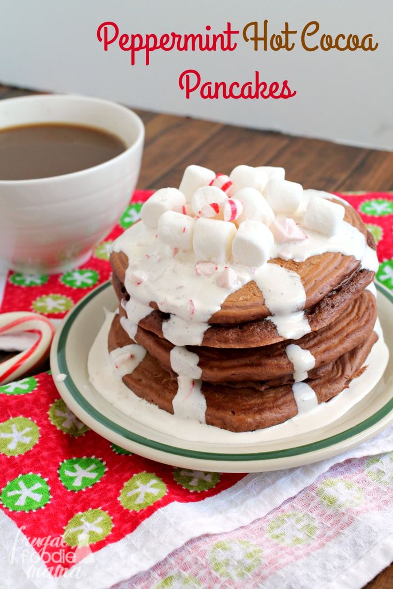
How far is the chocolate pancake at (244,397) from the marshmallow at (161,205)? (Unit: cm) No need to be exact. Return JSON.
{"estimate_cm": 9}
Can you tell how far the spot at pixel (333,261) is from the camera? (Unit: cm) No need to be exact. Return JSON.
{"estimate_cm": 43}
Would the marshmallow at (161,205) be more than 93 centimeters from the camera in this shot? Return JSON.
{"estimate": false}
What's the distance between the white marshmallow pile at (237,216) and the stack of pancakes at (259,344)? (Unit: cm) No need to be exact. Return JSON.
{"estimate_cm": 5}
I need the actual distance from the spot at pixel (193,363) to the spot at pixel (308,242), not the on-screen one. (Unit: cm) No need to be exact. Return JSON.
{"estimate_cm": 7}
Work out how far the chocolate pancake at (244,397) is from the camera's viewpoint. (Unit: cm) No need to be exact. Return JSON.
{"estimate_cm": 44}
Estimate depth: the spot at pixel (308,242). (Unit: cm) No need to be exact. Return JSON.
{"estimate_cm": 44}
